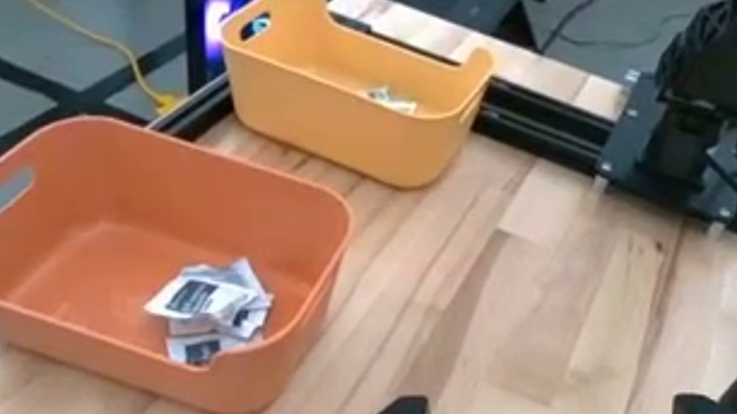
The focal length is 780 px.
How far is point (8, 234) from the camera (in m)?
0.458
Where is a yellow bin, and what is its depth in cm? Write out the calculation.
Pixel: (282, 99)
Opposite edges: (224, 36), (467, 128)
Span in the image = sqrt((467 - 224)^2 + (128 - 36)^2) = 260 px
Actual span: about 20.8 cm
Distance from the camera = focal length * actual span / span in the image = 780 * 20.8 / 260 = 62.4 cm
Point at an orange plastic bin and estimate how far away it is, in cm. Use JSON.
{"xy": [107, 205], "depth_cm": 51.5}
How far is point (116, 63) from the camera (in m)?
2.130
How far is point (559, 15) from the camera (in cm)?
293.3
